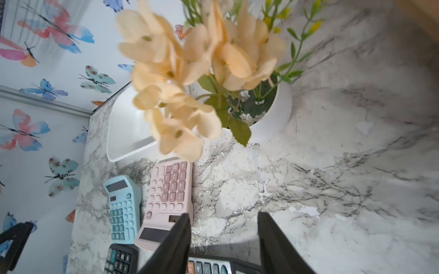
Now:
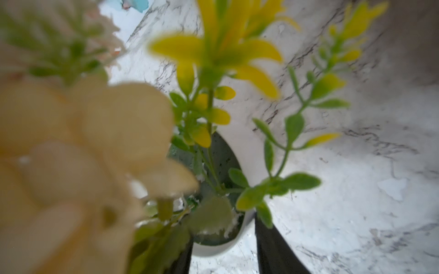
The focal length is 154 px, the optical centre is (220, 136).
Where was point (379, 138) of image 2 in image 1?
[362, 96]
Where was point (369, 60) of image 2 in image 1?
[367, 48]
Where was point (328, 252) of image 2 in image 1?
[312, 167]
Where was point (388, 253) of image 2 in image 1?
[351, 168]
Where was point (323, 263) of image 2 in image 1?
[307, 175]
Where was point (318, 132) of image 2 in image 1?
[324, 90]
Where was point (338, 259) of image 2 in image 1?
[318, 172]
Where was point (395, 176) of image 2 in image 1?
[367, 119]
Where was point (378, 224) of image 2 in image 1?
[349, 150]
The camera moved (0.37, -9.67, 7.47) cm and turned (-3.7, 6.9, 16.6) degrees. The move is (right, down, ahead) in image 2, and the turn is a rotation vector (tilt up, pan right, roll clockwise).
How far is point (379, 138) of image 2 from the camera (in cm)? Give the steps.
In image 1: (362, 96)
Lens distortion: small
With the camera's turn undone = (362, 96) rotated by (3.7, -6.9, -16.6) degrees = (317, 55)
Disparity in y = 55 - 138 = -83 px
Pixels from centre = 55 - 136 = -81 px
Depth = (focal length × move down - pixels from centre × move ahead) / disparity = (154 × (-9.67) - (-81) × 7.47) / (-83) = (-1489.18 - (-605.07)) / (-83) = -884.11 / (-83) = 10.7 cm
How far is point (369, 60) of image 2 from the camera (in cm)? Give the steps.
In image 1: (367, 48)
Lens distortion: small, but non-square pixels can throw off triangulation
Estimated depth ≈ 11.4 cm
